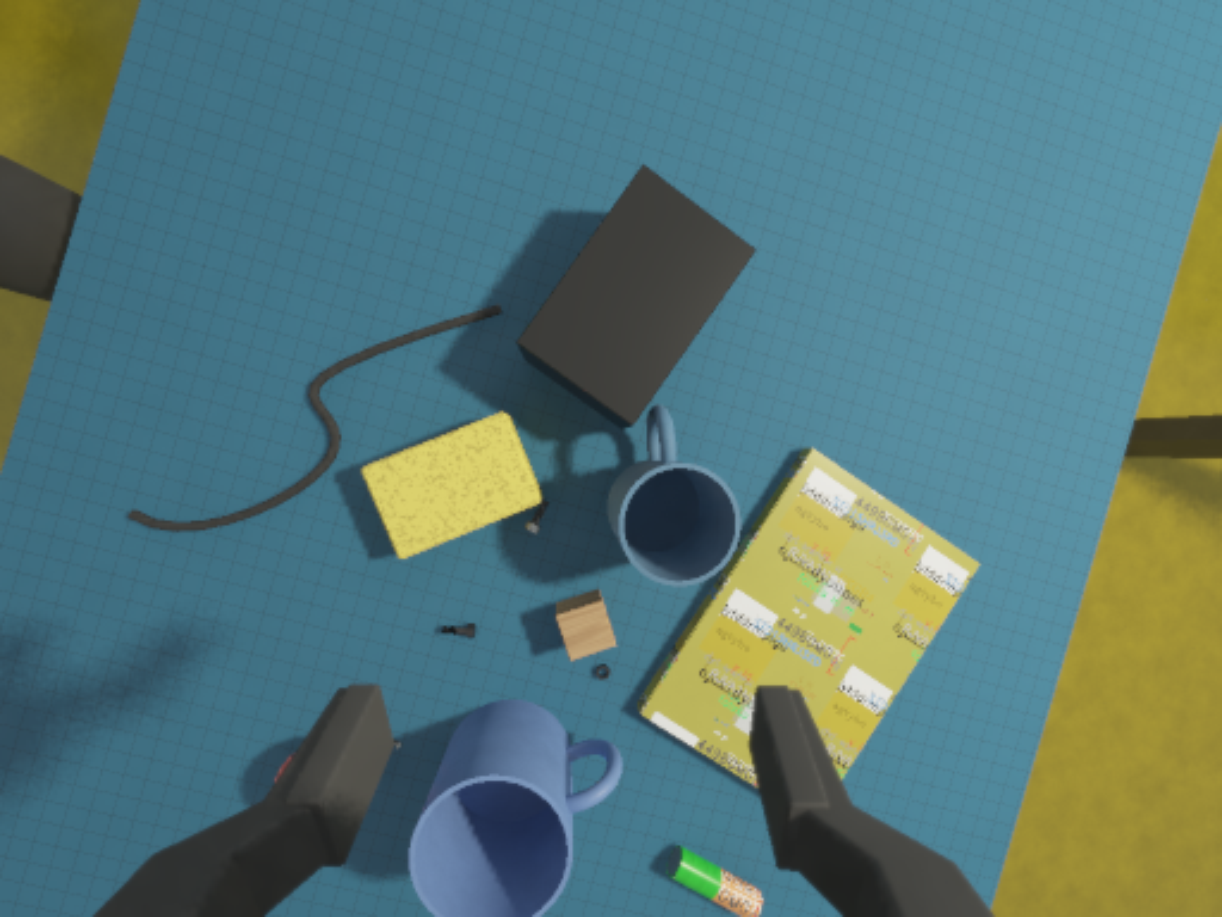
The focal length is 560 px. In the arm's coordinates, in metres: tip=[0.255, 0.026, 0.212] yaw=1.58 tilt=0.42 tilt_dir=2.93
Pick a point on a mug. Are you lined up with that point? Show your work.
Mug: pixel (674, 512)
Going straight down, the gripper lands at: (567, 527)
Offset right in the picture ≈ 0.078 m
Offset up in the picture ≈ 0.010 m
Picture right, in the arm's axes = (cos(yaw), sin(yaw)) = (cos(1.58), sin(1.58)) = (-0.009, 1.000)
Picture up, in the arm's axes = (-sin(yaw), cos(yaw)) = (-1.000, -0.009)
Move = offset right × picture right + offset up × picture up = 0.078 × (-0.009, 1.000) + 0.010 × (-1.000, -0.009) = (-0.011, 0.078) m
New position = tip + move = (0.255, 0.026) + (-0.011, 0.078) = (0.244, 0.104) m
Length of the move = √((-0.011)² + 0.078²) = 0.079 m
Lined up (within 0.02 m)? 0.079 ≥ 0.02, so no
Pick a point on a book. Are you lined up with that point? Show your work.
Book: pixel (810, 617)
Going straight down, the gripper lands at: (567, 527)
Offset right in the picture ≈ 0.176 m
Offset up in the picture ≈ -0.067 m
Picture right, in the arm's axes = (cos(yaw), sin(yaw)) = (cos(1.58), sin(1.58)) = (-0.009, 1.000)
Picture up, in the arm's axes = (-sin(yaw), cos(yaw)) = (-1.000, -0.009)
Move = offset right × picture right + offset up × picture up = 0.176 × (-0.009, 1.000) + (-0.067) × (-1.000, -0.009) = (0.065, 0.177) m
New position = tip + move = (0.255, 0.026) + (0.065, 0.177) = (0.320, 0.203) m
Length of the move = √(0.065² + 0.177²) = 0.189 m
Lined up (within 0.02 m)? 0.189 ≥ 0.02, so no
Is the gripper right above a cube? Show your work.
Cube: pixel (585, 624)
Going straight down, the gripper lands at: (567, 527)
Offset right in the picture ≈ 0.011 m
Offset up in the picture ≈ -0.062 m
Picture right, in the arm's axes = (cos(yaw), sin(yaw)) = (cos(1.58), sin(1.58)) = (-0.009, 1.000)
Picture up, in the arm's axes = (-sin(yaw), cos(yaw)) = (-1.000, -0.009)
Move = offset right × picture right + offset up × picture up = 0.011 × (-0.009, 1.000) + (-0.062) × (-1.000, -0.009) = (0.062, 0.012) m
New position = tip + move = (0.255, 0.026) + (0.062, 0.012) = (0.317, 0.038) m
Length of the move = √(0.062² + 0.012²) = 0.063 m
Lined up (within 0.02 m)? 0.063 ≥ 0.02, so no
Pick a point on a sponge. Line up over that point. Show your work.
Sponge: pixel (452, 485)
Going straight down, the gripper lands at: (567, 527)
Offset right in the picture ≈ -0.076 m
Offset up in the picture ≈ 0.034 m
Picture right, in the arm's axes = (cos(yaw), sin(yaw)) = (cos(1.58), sin(1.58)) = (-0.009, 1.000)
Picture up, in the arm's axes = (-sin(yaw), cos(yaw)) = (-1.000, -0.009)
Move = offset right × picture right + offset up × picture up = -0.076 × (-0.009, 1.000) + 0.034 × (-1.000, -0.009) = (-0.033, -0.076) m
New position = tip + move = (0.255, 0.026) + (-0.033, -0.076) = (0.222, -0.050) m
Length of the move = √((-0.033)² + (-0.076)²) = 0.083 m
Lined up already (within 0.02 m)? 0.083 ≥ 0.02, so no
